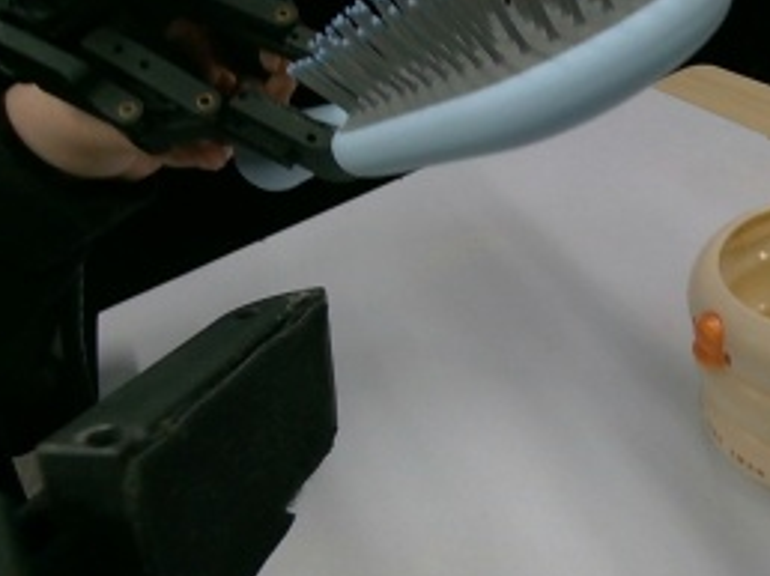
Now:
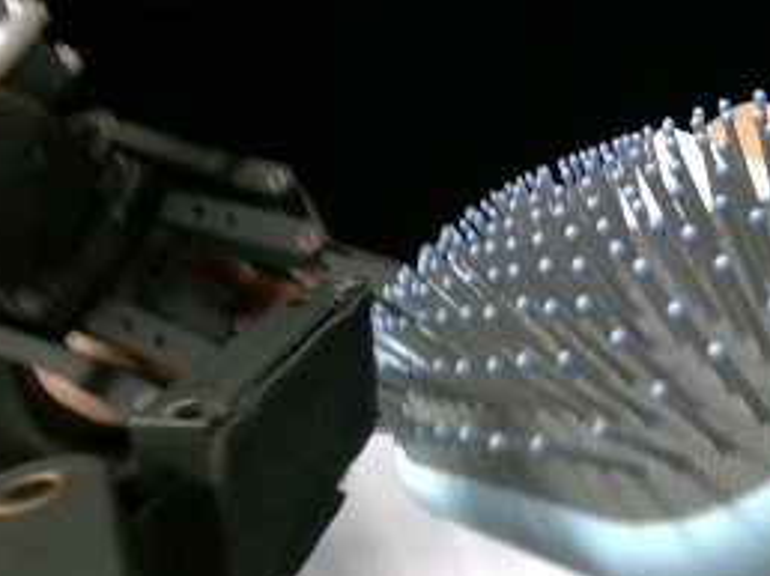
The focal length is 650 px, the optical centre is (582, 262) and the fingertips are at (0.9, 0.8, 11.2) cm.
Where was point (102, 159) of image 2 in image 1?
out of view
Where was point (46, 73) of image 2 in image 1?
out of view
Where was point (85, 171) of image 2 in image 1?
out of view
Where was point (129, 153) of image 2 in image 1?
out of view
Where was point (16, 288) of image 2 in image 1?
out of view
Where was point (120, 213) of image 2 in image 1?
out of view
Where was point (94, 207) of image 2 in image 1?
out of view
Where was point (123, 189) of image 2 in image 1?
out of view
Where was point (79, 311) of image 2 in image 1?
[78, 32]
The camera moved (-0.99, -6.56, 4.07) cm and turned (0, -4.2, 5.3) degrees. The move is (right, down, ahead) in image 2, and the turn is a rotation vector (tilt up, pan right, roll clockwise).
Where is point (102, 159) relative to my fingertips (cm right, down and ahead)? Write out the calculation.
Same point in image 1: out of view, so can't triangulate
Depth by eye ≈ 18.1 cm
Right of the camera = (x - centre x) · depth / focal length = (102 - 582) · 18.1 / 650 = -13.4 cm
Down from the camera = (y - centre y) · depth / focal length = (159 - 262) · 18.1 / 650 = -2.9 cm
Offset = (right, down, depth) - fingertips = (-13.4, -2.9, 18.1) - (0.9, 0.8, 11.2) = (-14.3, -3.7, 6.9) cm
If I closed now, would that point be between the fingertips? no
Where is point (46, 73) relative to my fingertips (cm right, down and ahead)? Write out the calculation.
Same point in image 1: out of view, so can't triangulate
Depth by eye ≈ 15.9 cm
Right of the camera ≈ -13.3 cm
Down from the camera ≈ -4.7 cm
Offset = (right, down, depth) - fingertips = (-13.3, -4.7, 15.9) - (0.9, 0.8, 11.2) = (-14.2, -5.5, 4.7) cm
If I closed now, would that point be between the fingertips? no
